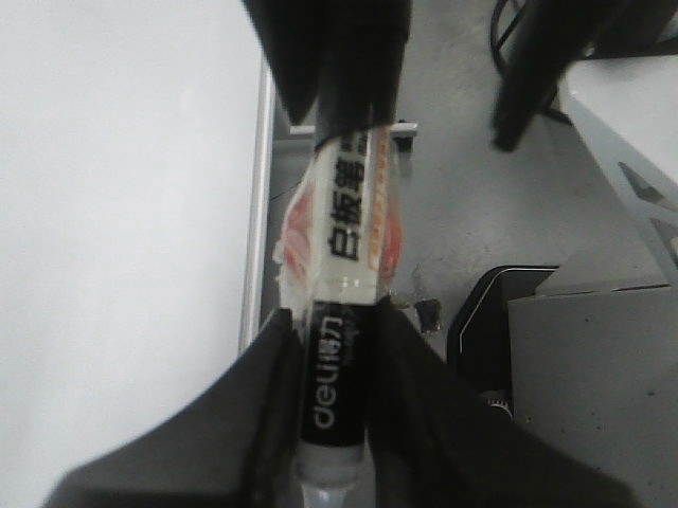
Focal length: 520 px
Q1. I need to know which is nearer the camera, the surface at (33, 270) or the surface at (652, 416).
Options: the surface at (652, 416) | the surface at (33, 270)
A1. the surface at (33, 270)

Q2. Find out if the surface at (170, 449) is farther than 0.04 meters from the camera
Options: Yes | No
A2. Yes

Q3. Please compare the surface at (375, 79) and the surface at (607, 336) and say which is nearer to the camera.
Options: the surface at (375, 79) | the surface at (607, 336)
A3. the surface at (375, 79)

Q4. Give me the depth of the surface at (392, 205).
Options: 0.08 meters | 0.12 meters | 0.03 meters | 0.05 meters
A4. 0.12 meters

